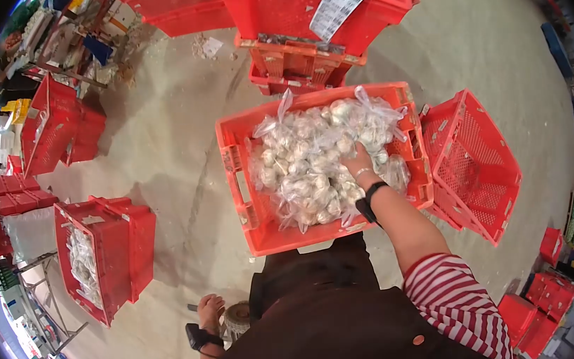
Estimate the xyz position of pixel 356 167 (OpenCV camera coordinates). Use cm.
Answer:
(17.0, -3.0, 51.4)

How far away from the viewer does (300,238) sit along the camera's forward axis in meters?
0.652

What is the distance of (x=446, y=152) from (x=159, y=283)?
68.34 inches

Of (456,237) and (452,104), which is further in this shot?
(456,237)

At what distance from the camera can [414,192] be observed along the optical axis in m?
0.643

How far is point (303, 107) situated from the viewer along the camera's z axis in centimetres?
64.5

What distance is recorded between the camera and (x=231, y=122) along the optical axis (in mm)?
613

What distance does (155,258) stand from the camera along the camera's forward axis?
1159 mm

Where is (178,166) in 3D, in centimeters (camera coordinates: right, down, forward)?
(-63.3, -8.1, 114.5)

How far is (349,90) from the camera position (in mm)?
584

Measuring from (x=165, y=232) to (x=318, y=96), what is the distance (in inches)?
45.92

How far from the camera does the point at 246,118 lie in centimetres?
62.0

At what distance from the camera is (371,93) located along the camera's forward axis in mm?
648

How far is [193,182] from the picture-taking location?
1.154m

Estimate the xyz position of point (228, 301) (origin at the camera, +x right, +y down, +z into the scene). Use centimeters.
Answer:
(-38.6, 78.2, 119.7)

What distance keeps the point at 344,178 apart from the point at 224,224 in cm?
79.6

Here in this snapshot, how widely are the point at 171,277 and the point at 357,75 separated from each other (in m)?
1.751

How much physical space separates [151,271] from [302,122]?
1.350 metres

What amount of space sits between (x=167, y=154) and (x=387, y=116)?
1161 millimetres
